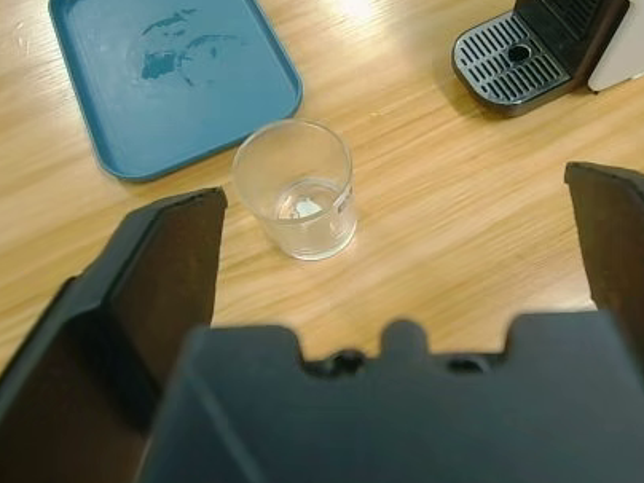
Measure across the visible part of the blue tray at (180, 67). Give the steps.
Real size ≈ 17.1 cm
Opposite edges: (76, 91), (265, 20)
Apparent size = √((265 − 76)² + (91 − 20)²) = 202 px
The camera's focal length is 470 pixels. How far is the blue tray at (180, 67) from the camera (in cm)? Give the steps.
Depth = focal length × real size ÷ apparent size = 470 × 17.1 ÷ 202 = 39.8 cm
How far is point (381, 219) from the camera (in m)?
0.364
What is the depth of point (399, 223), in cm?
36.2
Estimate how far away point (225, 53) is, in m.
0.419
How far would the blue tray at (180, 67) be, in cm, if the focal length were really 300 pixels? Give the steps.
Depth = focal length × real size ÷ apparent size = 300 × 17.1 ÷ 202 = 25.4 cm
